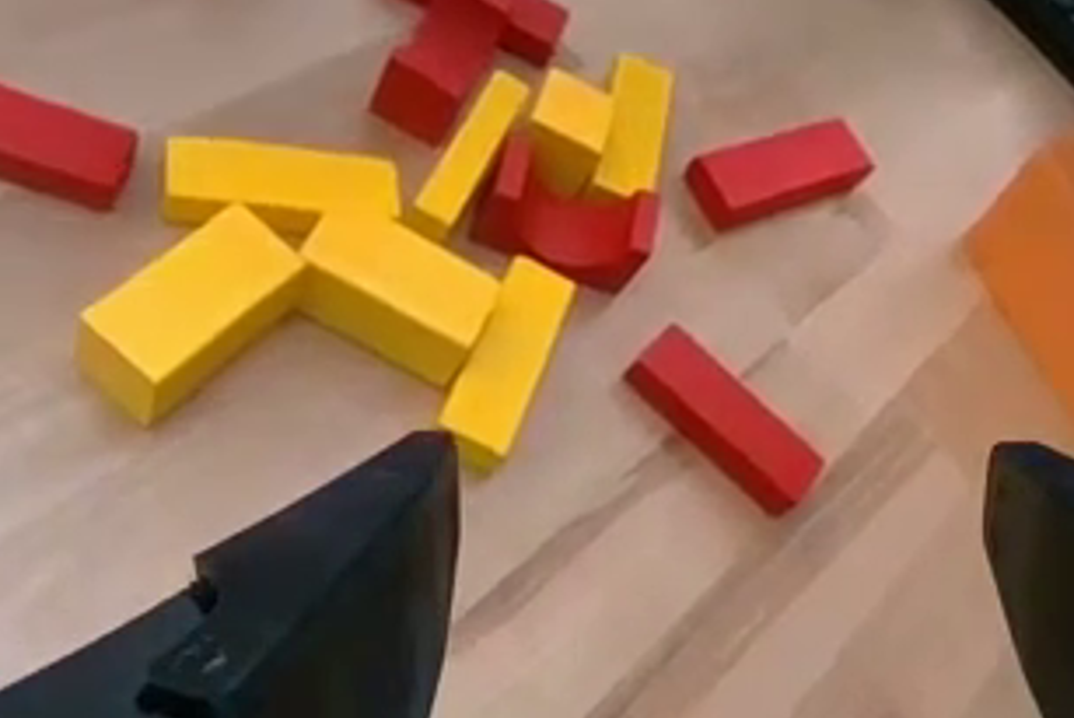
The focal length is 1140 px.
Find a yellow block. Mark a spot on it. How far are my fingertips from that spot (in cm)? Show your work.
Where the fingertips would meet: at (720, 500), depth ≈ 11.0 cm
Yellow block: at (173, 323), depth ≈ 31.9 cm
Ahead = object depth - fingertip depth = 31.9 - 11.0 = 20.9 cm
Right of the fingertips ≈ -13.5 cm
Down from the fingertips ≈ -1.3 cm
Distance = √(ahead² + right² + down²) = √(20.9² + (-13.5)² + (-1.3)²) = 24.9 cm
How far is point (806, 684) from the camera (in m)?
0.38
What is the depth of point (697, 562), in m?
0.39
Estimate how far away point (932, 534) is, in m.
0.43
